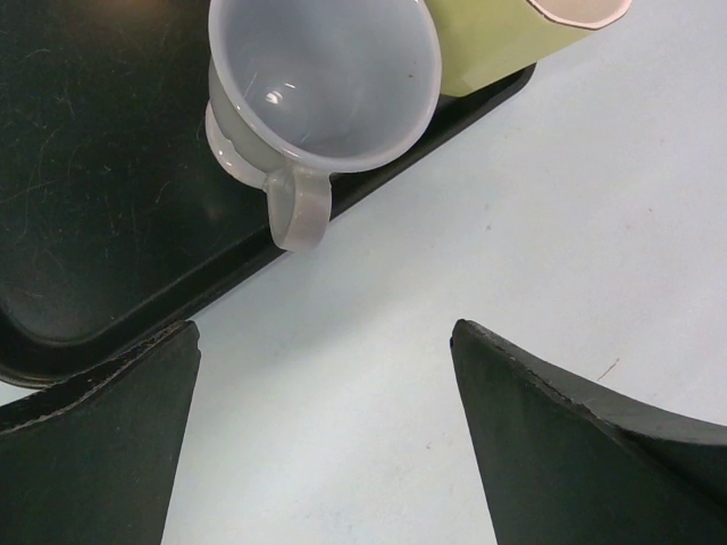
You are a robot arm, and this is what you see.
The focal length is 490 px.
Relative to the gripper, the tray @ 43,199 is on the left.
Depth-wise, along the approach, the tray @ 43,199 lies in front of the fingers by 82 millimetres.
